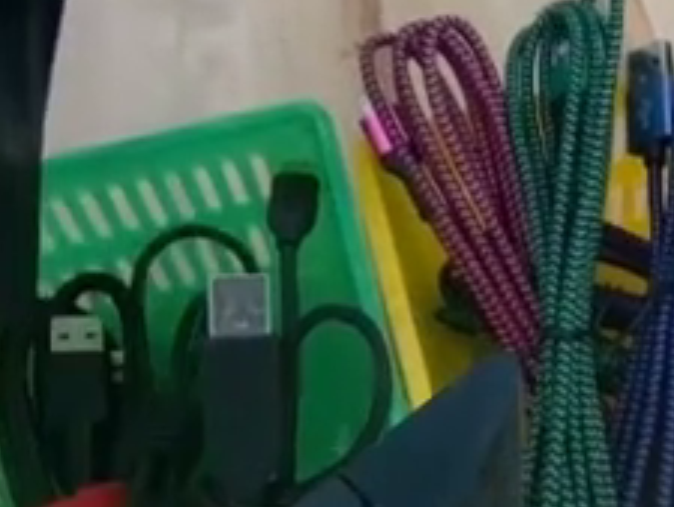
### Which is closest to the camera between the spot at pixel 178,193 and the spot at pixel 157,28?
the spot at pixel 178,193

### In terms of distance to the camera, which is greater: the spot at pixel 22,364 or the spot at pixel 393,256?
the spot at pixel 22,364

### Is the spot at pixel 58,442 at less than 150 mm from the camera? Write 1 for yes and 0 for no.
0

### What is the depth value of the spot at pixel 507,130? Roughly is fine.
about 227 mm

